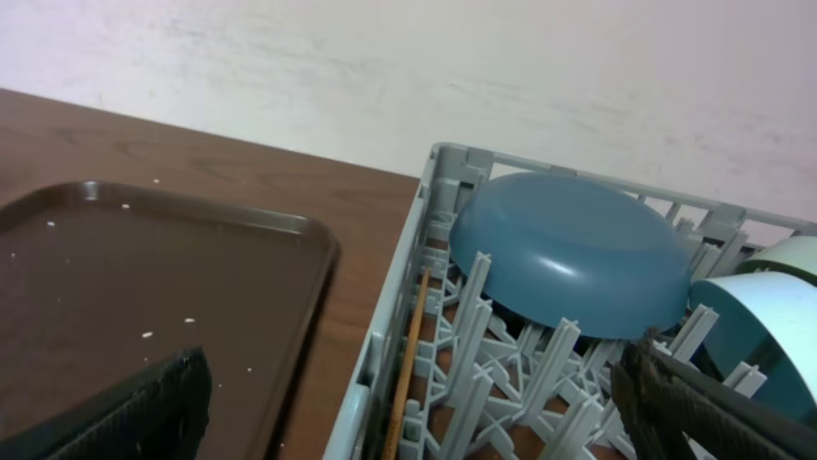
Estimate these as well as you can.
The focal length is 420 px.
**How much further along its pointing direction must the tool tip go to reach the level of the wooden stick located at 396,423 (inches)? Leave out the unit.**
4.1

